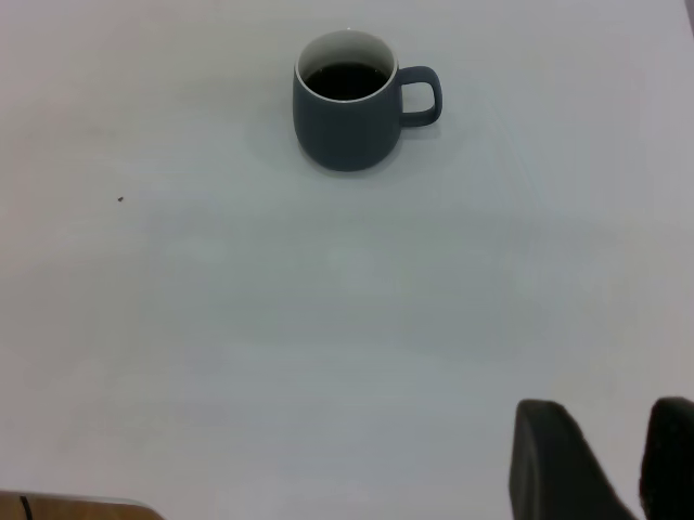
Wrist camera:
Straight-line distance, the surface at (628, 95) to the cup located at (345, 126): 285 mm.
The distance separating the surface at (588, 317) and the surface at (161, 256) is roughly 342 mm.
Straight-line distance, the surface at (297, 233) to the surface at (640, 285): 277 mm.
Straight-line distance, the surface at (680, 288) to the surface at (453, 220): 184 mm.
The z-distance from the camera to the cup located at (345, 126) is 528 mm.
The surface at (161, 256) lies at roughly 540 mm from the camera.
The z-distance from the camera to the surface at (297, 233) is 549 mm.
